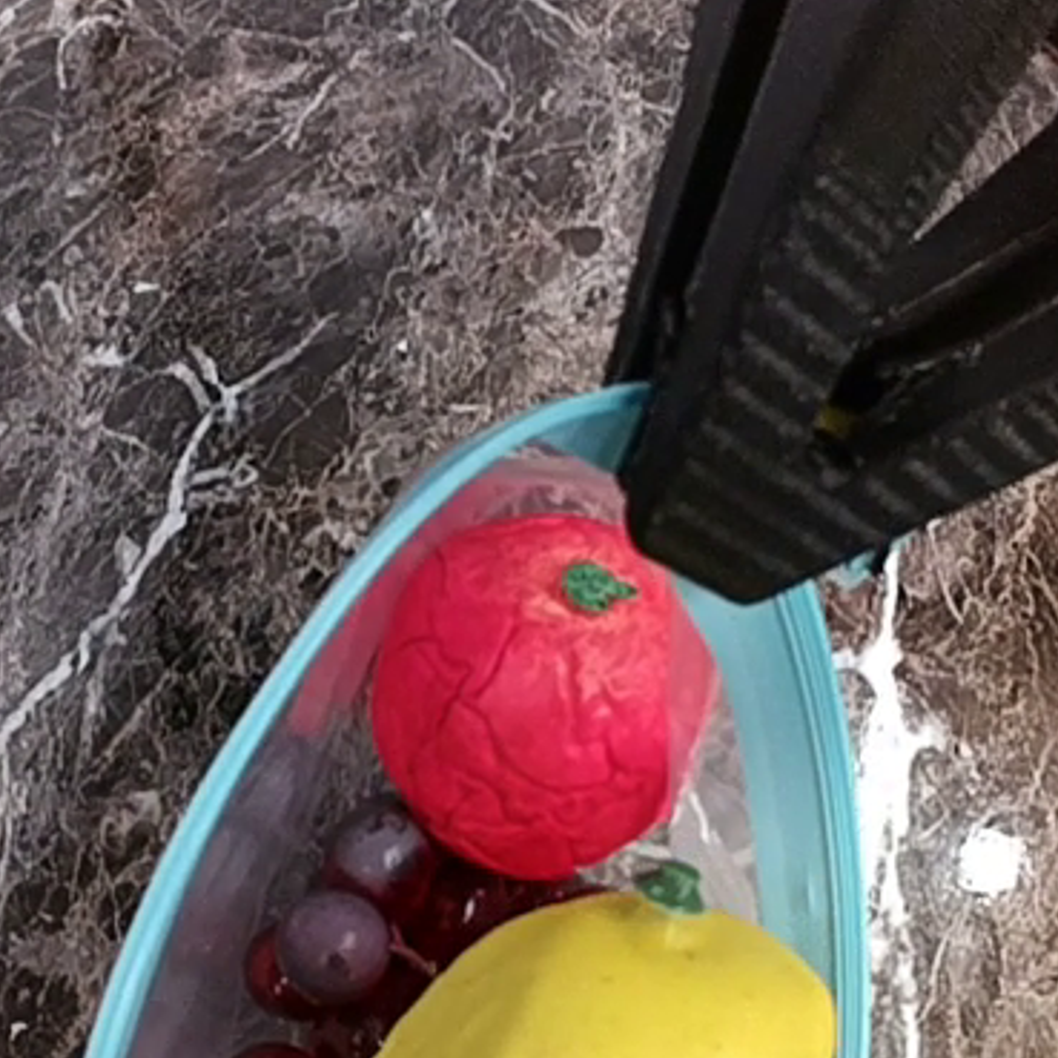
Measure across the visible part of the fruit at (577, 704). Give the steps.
Actual size ~ 5.8 cm
Endpoints: (385, 640), (695, 744)
Apparent size = sqrt((695 - 385)**2 + (744 - 640)**2) = 327 px
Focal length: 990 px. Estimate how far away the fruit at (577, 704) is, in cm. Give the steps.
Depth = focal length * actual size / apparent size = 990 * 5.8 / 327 = 17.6 cm
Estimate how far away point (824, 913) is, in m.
0.10
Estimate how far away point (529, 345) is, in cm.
31.2
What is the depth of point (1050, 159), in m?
0.07
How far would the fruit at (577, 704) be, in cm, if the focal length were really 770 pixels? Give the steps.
Depth = focal length * actual size / apparent size = 770 * 5.8 / 327 = 13.7 cm
